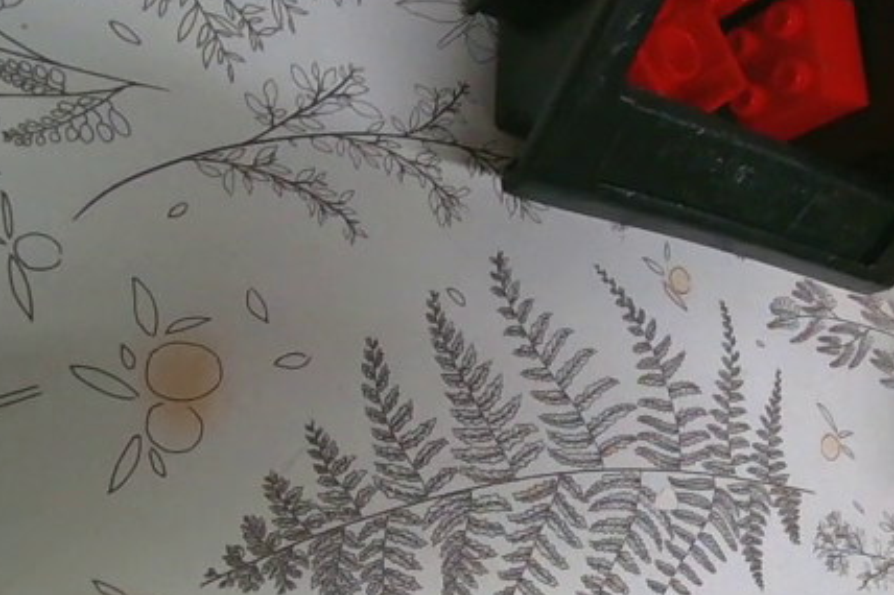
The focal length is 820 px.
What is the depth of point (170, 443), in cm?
14.2
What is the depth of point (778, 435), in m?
0.23
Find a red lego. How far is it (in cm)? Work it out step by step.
Location: (796, 53)
Endpoints: (782, 0), (805, 132)
Size in pixels = √((805 - 782)² + (132 - 0)²) = 134 px
True size ≈ 3.7 cm
Distance = focal length × true size / size in pixels = 820 × 3.7 / 134 = 22.6 cm
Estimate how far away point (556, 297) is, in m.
0.20
